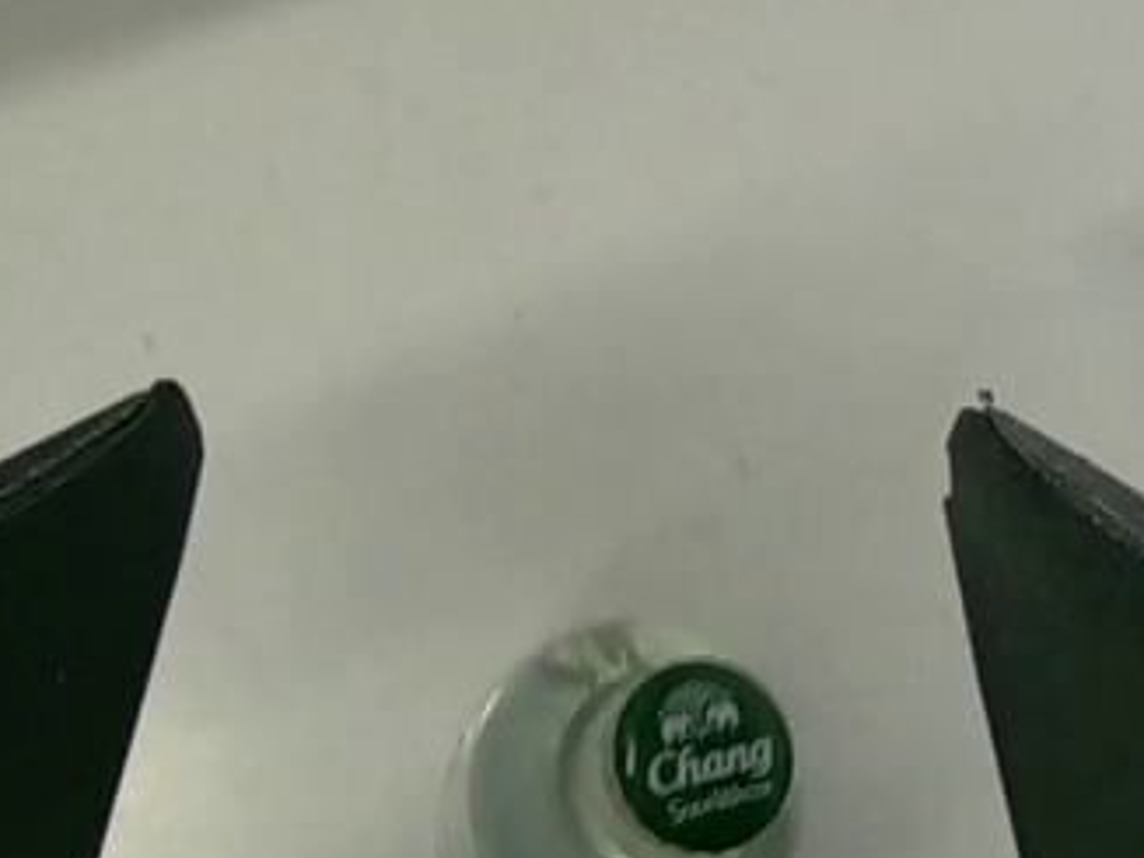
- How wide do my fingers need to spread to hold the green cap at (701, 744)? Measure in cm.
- The width across the green cap at (701, 744) works out to 2.6 cm.
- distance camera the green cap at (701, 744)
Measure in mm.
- In this image, the depth of the green cap at (701, 744) is roughly 198 mm.
